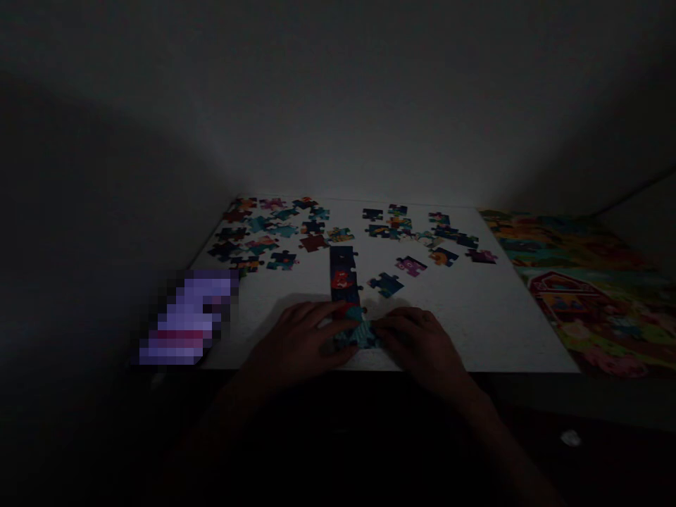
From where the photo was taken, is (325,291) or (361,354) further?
(325,291)

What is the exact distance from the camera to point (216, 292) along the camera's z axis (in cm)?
33.2

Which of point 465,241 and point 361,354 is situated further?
point 465,241

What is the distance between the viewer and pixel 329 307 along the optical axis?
306mm

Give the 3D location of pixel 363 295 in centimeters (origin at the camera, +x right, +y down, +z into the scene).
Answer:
(4.2, 9.0, 34.9)

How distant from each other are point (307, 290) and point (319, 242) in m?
0.131

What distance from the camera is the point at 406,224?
0.482 m

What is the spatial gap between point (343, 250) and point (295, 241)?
0.320ft

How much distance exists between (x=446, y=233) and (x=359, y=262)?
0.739 feet

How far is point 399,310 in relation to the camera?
0.989 ft

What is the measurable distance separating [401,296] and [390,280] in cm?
3.9

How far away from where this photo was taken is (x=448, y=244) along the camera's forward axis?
442mm

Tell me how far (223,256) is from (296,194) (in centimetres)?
25.6

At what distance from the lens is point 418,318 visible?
0.928ft

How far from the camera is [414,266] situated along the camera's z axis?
0.396m

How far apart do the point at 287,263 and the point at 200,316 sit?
0.159 metres

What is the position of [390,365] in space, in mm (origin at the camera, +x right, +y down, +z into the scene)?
(67, 191, 276)

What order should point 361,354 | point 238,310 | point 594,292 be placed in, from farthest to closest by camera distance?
point 594,292, point 238,310, point 361,354

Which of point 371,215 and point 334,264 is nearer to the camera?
point 334,264

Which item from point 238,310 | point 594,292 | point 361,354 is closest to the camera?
point 361,354

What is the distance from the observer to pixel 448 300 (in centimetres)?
34.9

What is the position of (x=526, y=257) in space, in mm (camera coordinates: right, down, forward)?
(389, 12, 429)

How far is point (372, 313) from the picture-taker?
1.075ft
